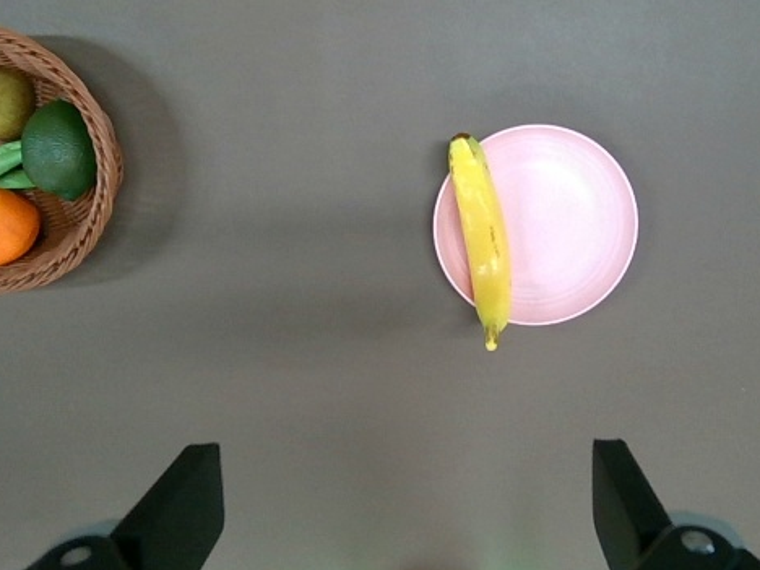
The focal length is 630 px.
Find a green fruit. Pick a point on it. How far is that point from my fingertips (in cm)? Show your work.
Where the fingertips would meet: pixel (407, 452), depth: about 16.4 cm
Green fruit: pixel (60, 168), depth: about 55.6 cm
Forward = object depth - fingertip depth = 55.6 - 16.4 = 39.2 cm
Right of the fingertips: about -33.5 cm
Down from the fingertips: about -10.9 cm
Straight-line distance = sqrt(forward^2 + right^2 + down^2) = sqrt(39.2^2 + (-33.5)^2 + (-10.9)^2) = 52.7 cm
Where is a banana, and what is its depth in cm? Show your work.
Pixel: (483, 224)
Edges: (465, 134), (502, 330)
Apparent span = sqrt((502 - 465)^2 + (330 - 134)^2) = 199 px
Real span: about 18.5 cm
Depth = focal length * real span / apparent span = 630 * 18.5 / 199 = 58.6 cm
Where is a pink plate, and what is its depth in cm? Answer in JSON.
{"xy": [565, 195], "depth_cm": 61.7}
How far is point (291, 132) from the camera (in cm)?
61.9
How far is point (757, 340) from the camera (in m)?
0.640
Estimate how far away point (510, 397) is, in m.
0.659
